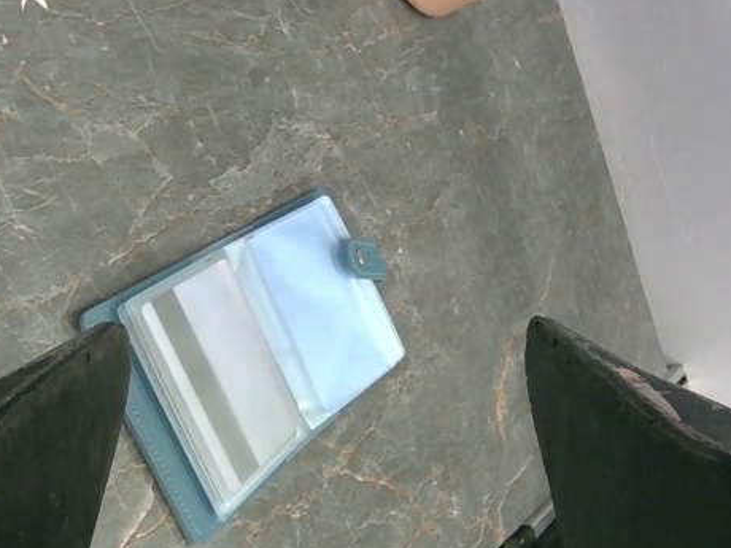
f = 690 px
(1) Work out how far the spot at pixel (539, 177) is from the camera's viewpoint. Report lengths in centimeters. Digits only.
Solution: 59.0
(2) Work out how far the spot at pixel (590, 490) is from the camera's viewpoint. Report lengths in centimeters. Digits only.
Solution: 11.4
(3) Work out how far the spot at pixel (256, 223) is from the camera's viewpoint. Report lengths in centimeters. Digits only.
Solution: 32.9
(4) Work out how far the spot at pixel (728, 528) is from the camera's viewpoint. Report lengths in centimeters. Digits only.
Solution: 7.5
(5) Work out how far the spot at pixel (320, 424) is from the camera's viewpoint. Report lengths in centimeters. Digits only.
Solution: 33.0
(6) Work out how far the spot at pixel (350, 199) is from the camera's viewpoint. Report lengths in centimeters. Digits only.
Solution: 39.2
